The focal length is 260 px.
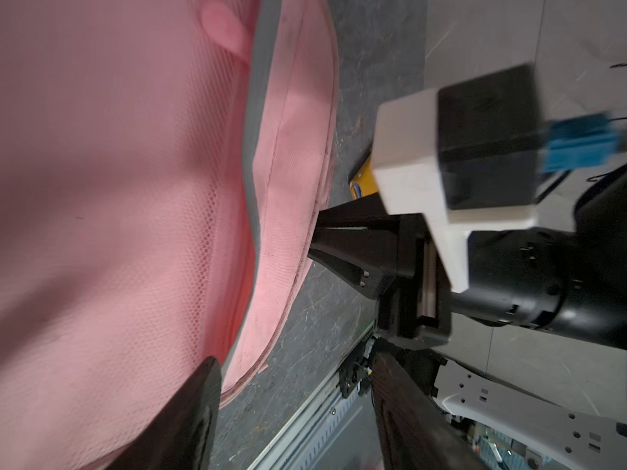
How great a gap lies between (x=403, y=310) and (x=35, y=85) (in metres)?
0.18

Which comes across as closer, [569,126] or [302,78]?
[569,126]

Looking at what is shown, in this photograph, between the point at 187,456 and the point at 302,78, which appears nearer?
the point at 187,456

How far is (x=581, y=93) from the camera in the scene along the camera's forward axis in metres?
0.48

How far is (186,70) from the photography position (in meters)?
0.09

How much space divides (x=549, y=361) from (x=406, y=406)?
806mm

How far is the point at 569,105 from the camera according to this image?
0.50 m

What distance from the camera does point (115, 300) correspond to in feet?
0.33

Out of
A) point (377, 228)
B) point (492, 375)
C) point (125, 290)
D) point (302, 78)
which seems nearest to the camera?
point (125, 290)

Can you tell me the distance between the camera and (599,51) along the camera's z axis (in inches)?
17.94

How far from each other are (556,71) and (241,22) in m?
0.65

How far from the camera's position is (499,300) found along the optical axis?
149mm

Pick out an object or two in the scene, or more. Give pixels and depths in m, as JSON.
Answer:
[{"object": "bag", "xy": [85, 204], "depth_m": 0.085}]

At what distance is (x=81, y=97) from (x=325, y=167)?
11.2 cm

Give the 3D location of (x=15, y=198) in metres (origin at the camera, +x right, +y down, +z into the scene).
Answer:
(-0.089, -0.010, 0.072)

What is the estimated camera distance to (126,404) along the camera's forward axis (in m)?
0.11

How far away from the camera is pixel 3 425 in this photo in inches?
3.27

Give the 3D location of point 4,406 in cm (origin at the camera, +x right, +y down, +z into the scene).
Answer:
(-10.1, 5.3, 8.2)
